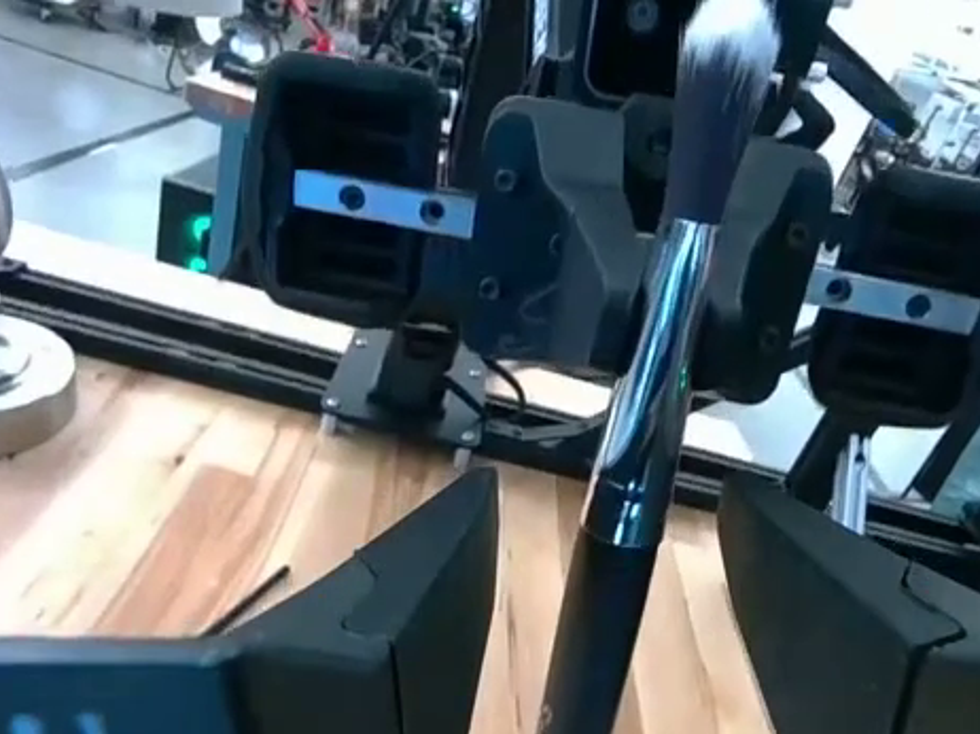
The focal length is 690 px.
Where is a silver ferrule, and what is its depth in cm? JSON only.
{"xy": [628, 499], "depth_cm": 9.9}
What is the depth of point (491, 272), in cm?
15.9
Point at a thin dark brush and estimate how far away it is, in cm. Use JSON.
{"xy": [732, 94], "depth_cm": 8.4}
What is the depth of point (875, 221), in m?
0.172
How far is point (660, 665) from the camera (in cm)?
44.1
